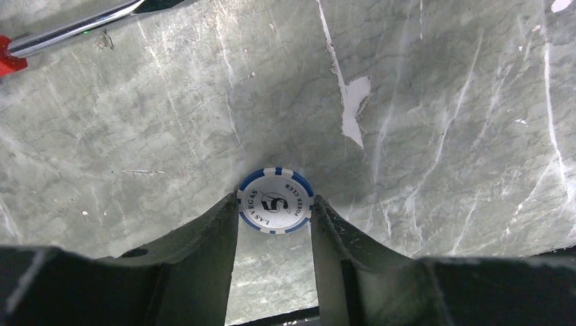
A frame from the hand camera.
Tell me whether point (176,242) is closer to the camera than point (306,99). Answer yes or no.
yes
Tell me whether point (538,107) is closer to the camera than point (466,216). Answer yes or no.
yes
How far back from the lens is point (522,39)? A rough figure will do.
That's 113mm.
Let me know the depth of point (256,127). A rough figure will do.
Its depth is about 133mm.
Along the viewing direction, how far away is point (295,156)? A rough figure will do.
That's 140mm.
